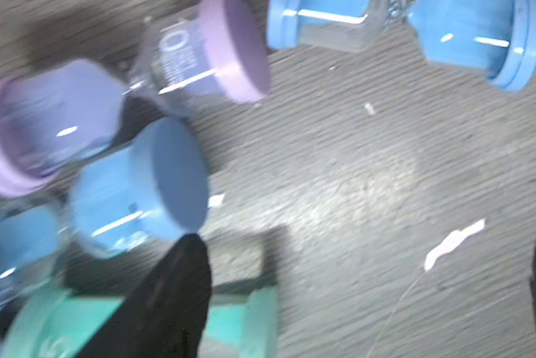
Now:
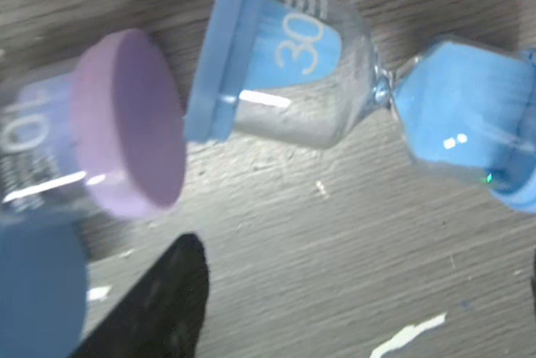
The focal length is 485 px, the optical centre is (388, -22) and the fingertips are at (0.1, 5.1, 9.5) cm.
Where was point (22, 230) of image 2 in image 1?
[171, 122]
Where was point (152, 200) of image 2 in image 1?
[255, 87]
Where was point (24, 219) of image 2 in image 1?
[175, 104]
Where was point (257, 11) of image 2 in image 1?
out of view
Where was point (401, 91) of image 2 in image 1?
[410, 9]
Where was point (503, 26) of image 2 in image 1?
out of view
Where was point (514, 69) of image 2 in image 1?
out of view
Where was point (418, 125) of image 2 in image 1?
[425, 32]
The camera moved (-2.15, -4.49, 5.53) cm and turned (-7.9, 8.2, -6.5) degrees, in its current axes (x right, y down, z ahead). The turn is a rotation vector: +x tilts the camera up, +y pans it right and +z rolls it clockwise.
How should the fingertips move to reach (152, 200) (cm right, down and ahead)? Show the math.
Match in image 1: (255, 87)
Lens distortion: small
With the camera's turn undone = (255, 87) rotated by (7.9, -8.2, 6.5) degrees = (172, 2)
Parallax in y = 2 − 200 = -198 px
Pixels from centre = 2 − (-22) = 24 px
Depth = (focal length × move down − pixels from centre × move ahead) ÷ parallax = (485 × (-4.49) − 24 × 5.53) ÷ (-198) = (-2177.65 − 132.72) ÷ (-198) = -2310.37 ÷ (-198) = 11.7 cm
Right of the camera ≈ -5.7 cm
Down from the camera ≈ 5.0 cm
From the fingertips = (right, down, depth) − fingertips = (-5.7, 5.0, 11.7) − (0.1, 5.1, 9.5) = (-5.8, -0.1, 2.2) cm
Would closing now pinch that exact spot? no
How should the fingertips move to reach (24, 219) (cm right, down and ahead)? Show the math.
Match in image 1: (175, 104)
Lens distortion: small
With the camera's turn undone = (175, 104) rotated by (7.9, -8.2, 6.5) degrees = (82, 12)
Parallax in y = 12 − 219 = -207 px
Pixels from centre = 12 − (-22) = 34 px
Depth = (focal length × move down − pixels from centre × move ahead) ÷ parallax = (485 × (-4.49) − 34 × 5.53) ÷ (-207) = (-2177.65 − 188.02) ÷ (-207) = -2365.67 ÷ (-207) = 11.4 cm
Right of the camera ≈ -8.6 cm
Down from the camera ≈ 5.3 cm
From the fingertips = (right, down, depth) − fingertips = (-8.6, 5.3, 11.4) − (0.1, 5.1, 9.5) = (-8.7, 0.2, 1.9) cm
Would closing now pinch that exact spot? no
